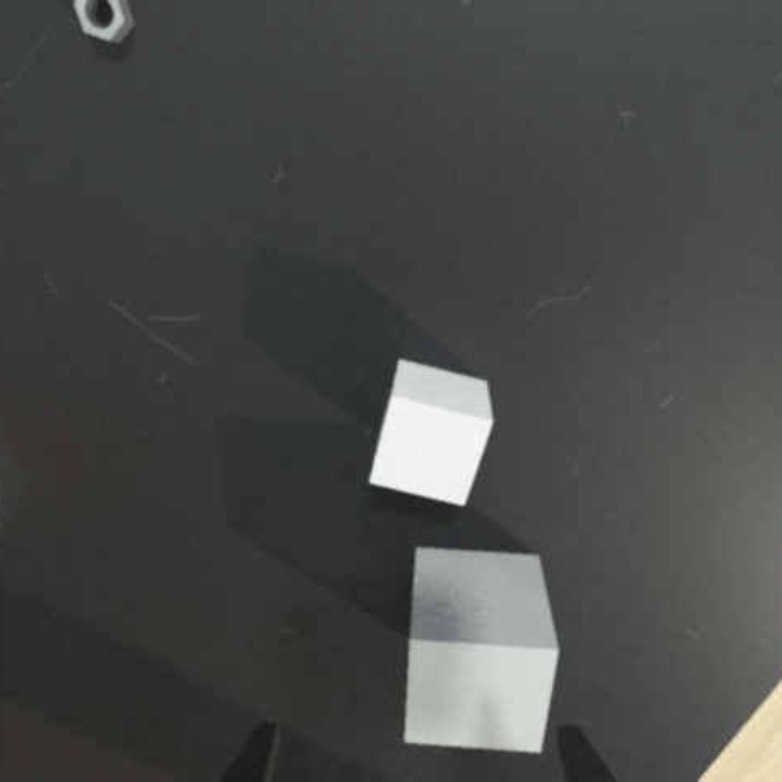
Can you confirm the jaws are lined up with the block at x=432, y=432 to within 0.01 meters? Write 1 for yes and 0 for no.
0
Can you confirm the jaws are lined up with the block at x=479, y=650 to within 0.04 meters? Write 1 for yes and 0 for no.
0
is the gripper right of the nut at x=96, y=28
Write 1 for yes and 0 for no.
1
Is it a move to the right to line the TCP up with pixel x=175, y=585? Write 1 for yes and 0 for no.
0
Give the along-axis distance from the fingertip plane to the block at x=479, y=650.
7.4 centimeters
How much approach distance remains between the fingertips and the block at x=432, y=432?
8.9 centimeters
